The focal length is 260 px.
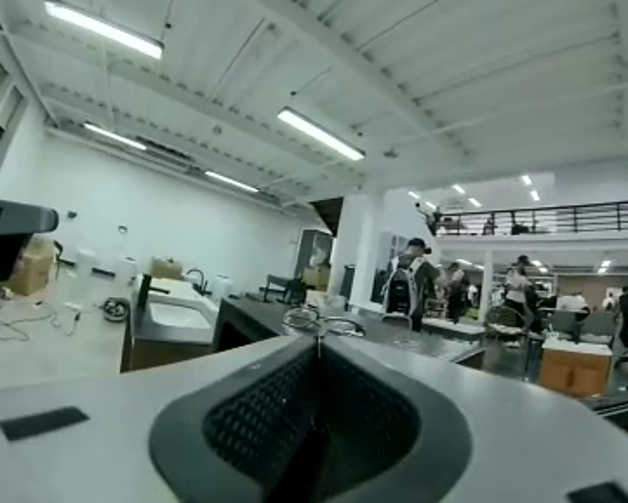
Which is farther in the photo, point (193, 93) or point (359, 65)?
point (193, 93)

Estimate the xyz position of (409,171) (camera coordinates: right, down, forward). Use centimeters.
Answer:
(148.3, -121.0, 379.9)

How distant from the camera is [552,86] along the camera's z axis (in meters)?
1.556

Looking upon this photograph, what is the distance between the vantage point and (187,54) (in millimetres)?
2221

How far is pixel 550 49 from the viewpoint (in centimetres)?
122.7

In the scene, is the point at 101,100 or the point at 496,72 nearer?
the point at 496,72

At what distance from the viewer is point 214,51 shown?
214.5cm

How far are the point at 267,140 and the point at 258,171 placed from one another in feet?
4.610

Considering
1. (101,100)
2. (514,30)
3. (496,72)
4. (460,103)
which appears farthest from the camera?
(101,100)

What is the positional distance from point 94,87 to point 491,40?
4906mm

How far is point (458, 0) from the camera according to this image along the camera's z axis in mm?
1161

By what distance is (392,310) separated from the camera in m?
2.601

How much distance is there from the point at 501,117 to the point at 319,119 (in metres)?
2.177

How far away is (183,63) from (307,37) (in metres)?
1.699

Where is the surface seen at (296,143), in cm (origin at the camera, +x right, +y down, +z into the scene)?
(-27.1, -159.4, 370.9)

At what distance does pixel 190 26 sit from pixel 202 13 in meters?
0.256

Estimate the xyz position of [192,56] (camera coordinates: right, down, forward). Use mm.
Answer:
(-1358, -2040, 2243)

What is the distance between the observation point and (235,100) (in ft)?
9.772

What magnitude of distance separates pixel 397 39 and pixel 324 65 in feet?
2.480

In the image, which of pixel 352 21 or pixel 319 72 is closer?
pixel 352 21

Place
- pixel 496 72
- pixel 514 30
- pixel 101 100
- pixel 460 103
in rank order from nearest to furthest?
pixel 514 30, pixel 496 72, pixel 460 103, pixel 101 100

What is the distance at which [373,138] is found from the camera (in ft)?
10.759

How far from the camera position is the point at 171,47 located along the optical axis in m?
2.121
